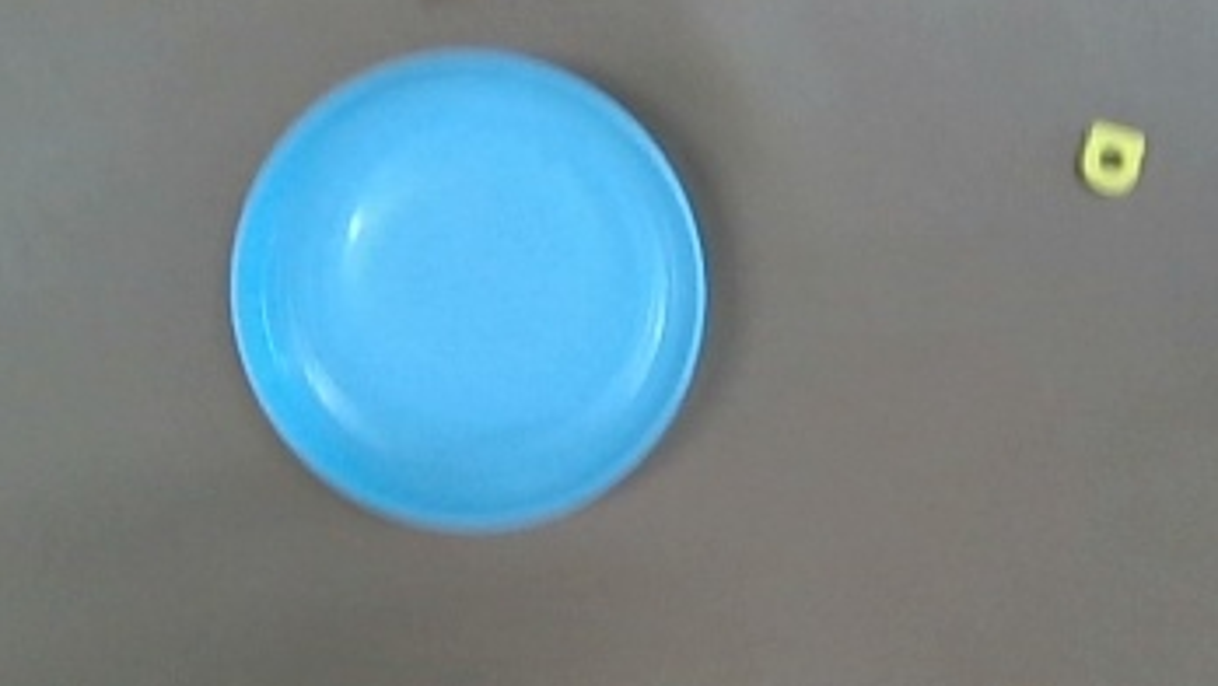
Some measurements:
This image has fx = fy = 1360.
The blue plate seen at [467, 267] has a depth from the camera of 23.0 inches.
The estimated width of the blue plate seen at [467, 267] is 7.7 inches.
